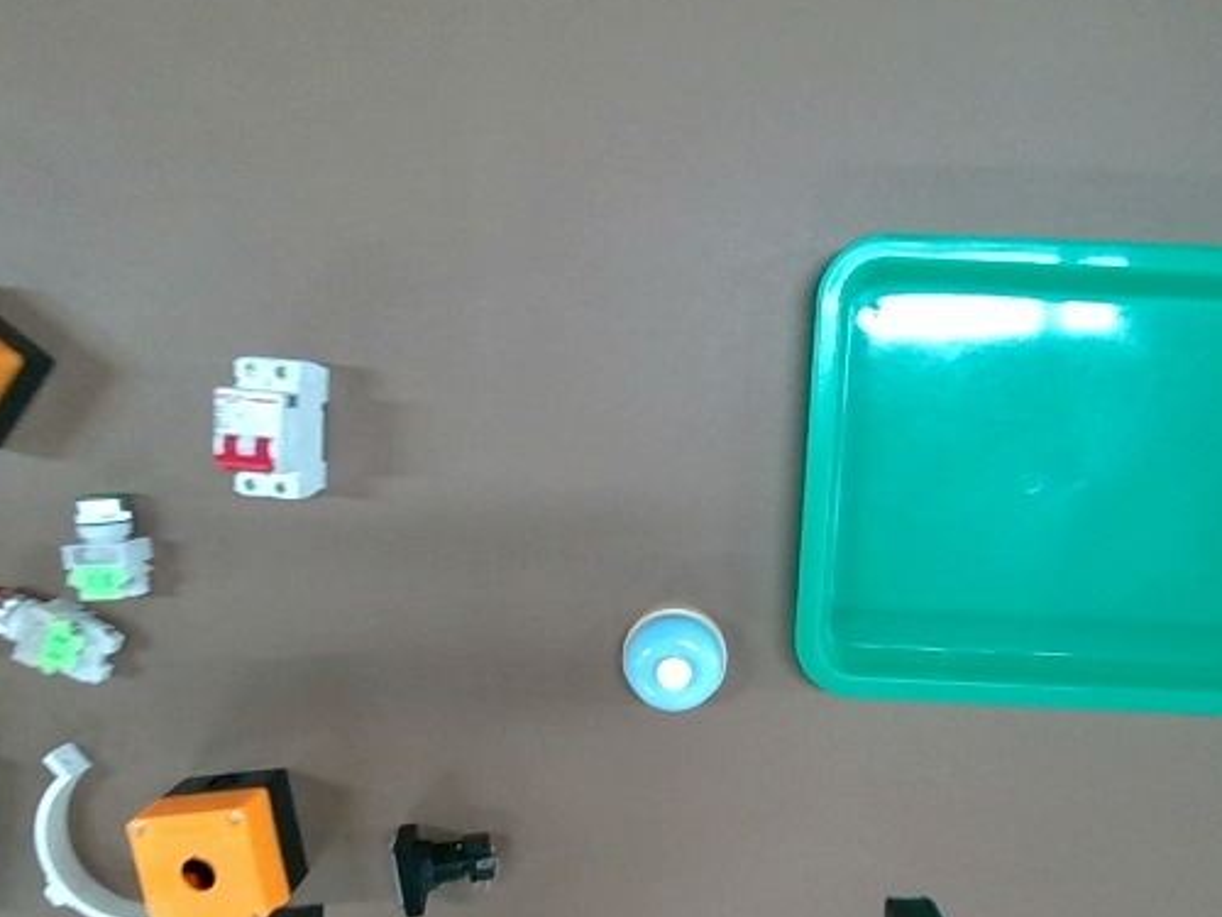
**Question:** Which way should I slide the picture under the crop box to centre the white rectangular circuit breaker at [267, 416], right or left?
A) left
B) right
**Answer:** B

**Question:** If a lidar swept both from the same distance, which of the white rectangular circuit breaker or the green tray at [1105, 473] would it hit with more beams?
A) the white rectangular circuit breaker
B) the green tray
**Answer:** B

**Question:** If the robot must push one through a tight opening, which is the riskier choice, the white rectangular circuit breaker or the green tray at [1105, 473]?
A) the white rectangular circuit breaker
B) the green tray
**Answer:** B

